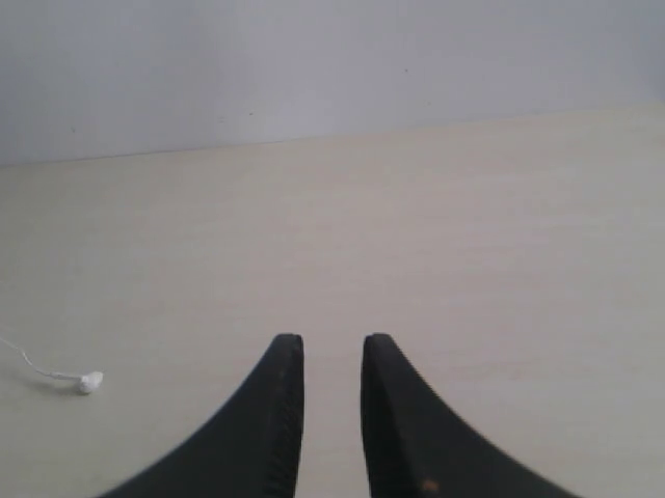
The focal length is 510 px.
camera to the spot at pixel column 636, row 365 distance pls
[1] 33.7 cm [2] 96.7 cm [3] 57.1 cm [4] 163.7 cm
[1] 33.7 cm
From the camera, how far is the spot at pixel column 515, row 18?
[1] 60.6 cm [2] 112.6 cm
[1] 60.6 cm
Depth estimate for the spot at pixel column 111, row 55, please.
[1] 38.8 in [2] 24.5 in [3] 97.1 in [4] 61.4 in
[2] 24.5 in
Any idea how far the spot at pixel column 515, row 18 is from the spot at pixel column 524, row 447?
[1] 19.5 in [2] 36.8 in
[1] 19.5 in
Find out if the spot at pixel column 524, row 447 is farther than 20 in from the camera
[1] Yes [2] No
[2] No
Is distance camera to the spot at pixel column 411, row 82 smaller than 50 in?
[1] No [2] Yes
[2] Yes
